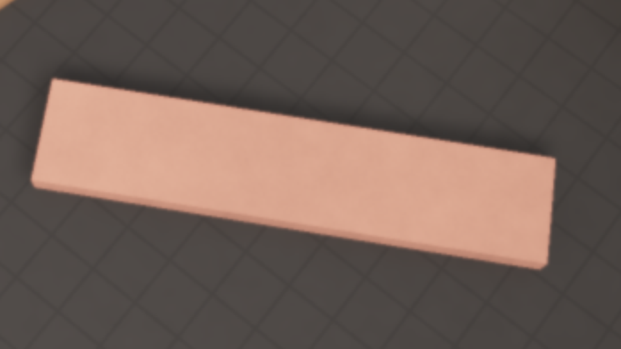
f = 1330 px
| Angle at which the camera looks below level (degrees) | 74 |
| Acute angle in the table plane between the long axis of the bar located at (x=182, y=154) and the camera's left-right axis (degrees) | 8 |
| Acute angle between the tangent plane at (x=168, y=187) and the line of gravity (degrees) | 90 |
